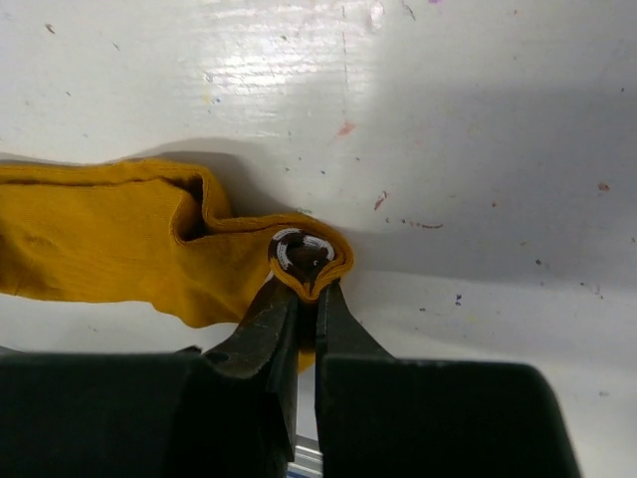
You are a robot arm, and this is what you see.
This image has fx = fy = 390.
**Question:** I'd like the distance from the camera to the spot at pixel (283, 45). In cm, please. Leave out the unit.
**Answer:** 11

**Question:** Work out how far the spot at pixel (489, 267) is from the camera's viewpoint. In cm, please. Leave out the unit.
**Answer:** 14

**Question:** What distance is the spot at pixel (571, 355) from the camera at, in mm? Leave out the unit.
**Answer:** 150

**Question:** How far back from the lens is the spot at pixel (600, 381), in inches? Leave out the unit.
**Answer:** 6

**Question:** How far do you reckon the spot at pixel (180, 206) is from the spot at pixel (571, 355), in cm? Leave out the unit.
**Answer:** 16

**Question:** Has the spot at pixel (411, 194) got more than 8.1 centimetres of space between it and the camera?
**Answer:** Yes

